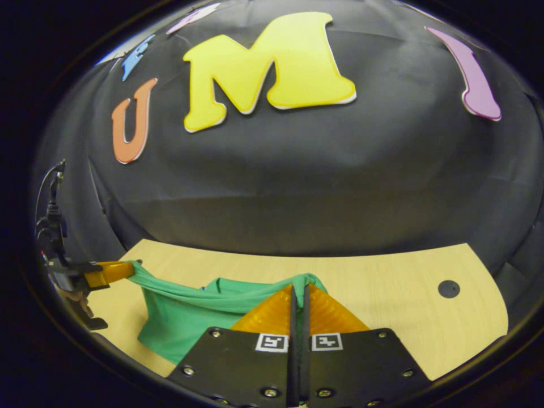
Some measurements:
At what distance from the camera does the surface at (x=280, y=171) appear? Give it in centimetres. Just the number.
32.3
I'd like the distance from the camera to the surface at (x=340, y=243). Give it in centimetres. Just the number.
37.3
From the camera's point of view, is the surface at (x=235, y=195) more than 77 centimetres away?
no
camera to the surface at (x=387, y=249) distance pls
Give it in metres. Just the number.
0.351
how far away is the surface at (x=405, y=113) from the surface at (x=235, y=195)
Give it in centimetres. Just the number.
37.1
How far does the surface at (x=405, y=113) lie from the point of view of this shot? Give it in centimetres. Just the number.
20.0
